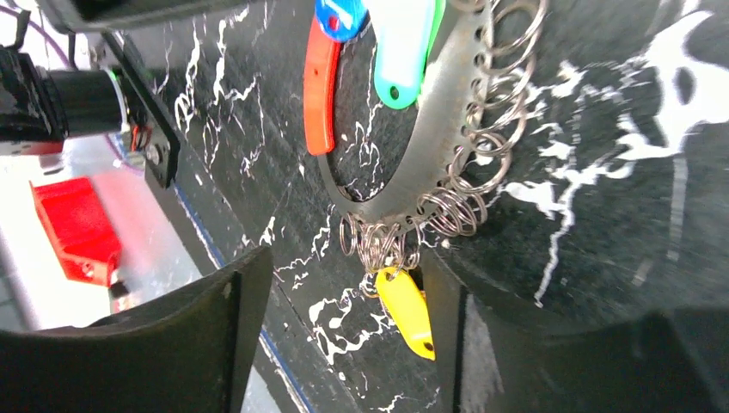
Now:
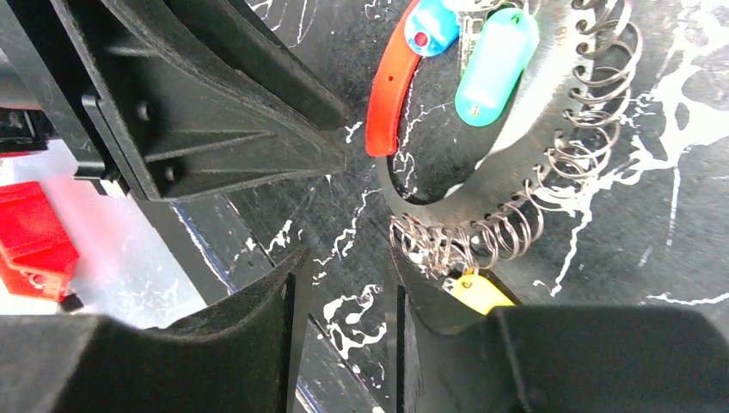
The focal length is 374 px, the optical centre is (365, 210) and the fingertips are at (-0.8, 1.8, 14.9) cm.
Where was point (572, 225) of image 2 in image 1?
[550, 230]
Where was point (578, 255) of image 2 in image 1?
[560, 268]
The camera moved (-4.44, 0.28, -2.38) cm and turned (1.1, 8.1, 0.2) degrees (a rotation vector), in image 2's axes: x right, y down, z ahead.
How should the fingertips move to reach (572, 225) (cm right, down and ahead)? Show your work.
Same point in image 1: (550, 230)
Lens distortion: small
With the camera's turn undone = (550, 230) rotated by (-1.1, -8.1, -0.2) degrees = (488, 235)
Shift in x = 488 - 572 = -84 px
Pixels from centre = 488 - 365 = 123 px
Depth = (focal length * move right - pixels from centre * move ahead) / shift = (374 * (-4.44) - 123 * (-2.38)) / (-84) = (-1660.56 - (-292.74)) / (-84) = -1367.82 / (-84) = 16.3 cm
Right of the camera = (x - centre x) * depth / focal length = (572 - 365) * 16.3 / 374 = 9.0 cm
Down from the camera = (y - centre y) * depth / focal length = (225 - 210) * 16.3 / 374 = 0.7 cm
Offset = (right, down, depth) - fingertips = (9.0, 0.7, 16.3) - (-0.8, 1.8, 14.9) = (9.8, -1.1, 1.4) cm
Would closing now pinch that exact spot? no
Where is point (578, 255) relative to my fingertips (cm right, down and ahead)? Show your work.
Same point in image 1: (560, 268)
Lens distortion: small
With the camera's turn undone = (560, 268) rotated by (-1.1, -8.1, -0.2) degrees = (498, 271)
Shift in x = 498 - 578 = -80 px
Pixels from centre = 498 - 365 = 133 px
Depth = (focal length * move right - pixels from centre * move ahead) / shift = (374 * (-4.44) - 133 * (-2.38)) / (-80) = (-1660.56 - (-316.54)) / (-80) = -1344.02 / (-80) = 16.8 cm
Right of the camera: about 9.7 cm
Down from the camera: about 2.1 cm
Offset = (right, down, depth) - fingertips = (9.7, 2.1, 16.8) - (-0.8, 1.8, 14.9) = (10.5, 0.3, 1.9) cm
Would closing now pinch that exact spot? no
